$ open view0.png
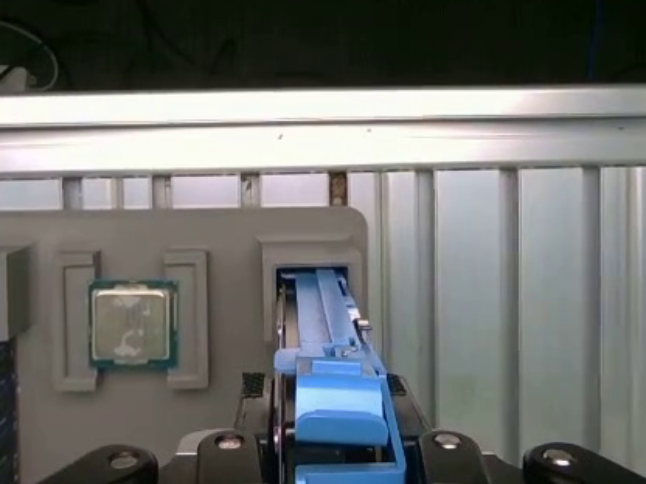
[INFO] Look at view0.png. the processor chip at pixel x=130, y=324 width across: 3.6cm
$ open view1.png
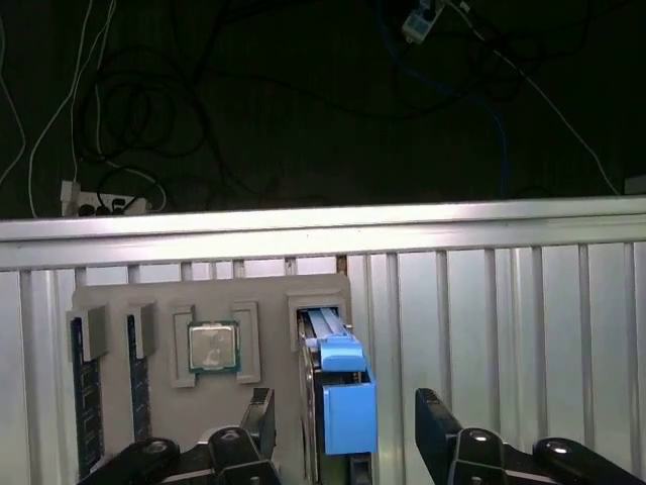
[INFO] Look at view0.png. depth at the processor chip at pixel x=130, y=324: 25.7cm
